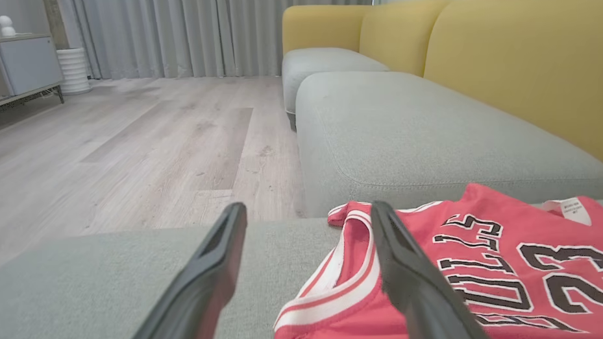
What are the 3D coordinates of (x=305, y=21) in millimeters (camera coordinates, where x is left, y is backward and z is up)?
(-30, -2543, 1170)

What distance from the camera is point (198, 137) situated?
170.9cm

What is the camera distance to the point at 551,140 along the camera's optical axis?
649 mm

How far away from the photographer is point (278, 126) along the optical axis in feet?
6.136

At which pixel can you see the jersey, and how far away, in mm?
[508,301], 224 mm

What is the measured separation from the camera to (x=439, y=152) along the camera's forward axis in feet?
1.907

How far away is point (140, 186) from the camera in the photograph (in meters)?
1.208

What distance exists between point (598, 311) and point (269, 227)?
29.2cm

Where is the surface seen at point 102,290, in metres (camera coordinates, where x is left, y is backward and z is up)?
(0.171, -0.265, -0.104)

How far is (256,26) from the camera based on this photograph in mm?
3287

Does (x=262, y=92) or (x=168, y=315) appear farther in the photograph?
(x=262, y=92)

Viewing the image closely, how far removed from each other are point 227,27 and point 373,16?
1.672 meters

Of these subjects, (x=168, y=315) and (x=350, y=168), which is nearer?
(x=168, y=315)

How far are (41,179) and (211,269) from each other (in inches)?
62.11

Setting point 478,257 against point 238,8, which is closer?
point 478,257

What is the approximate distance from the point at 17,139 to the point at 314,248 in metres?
2.111

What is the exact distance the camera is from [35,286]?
27.7cm

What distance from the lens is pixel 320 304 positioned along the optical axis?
0.223m
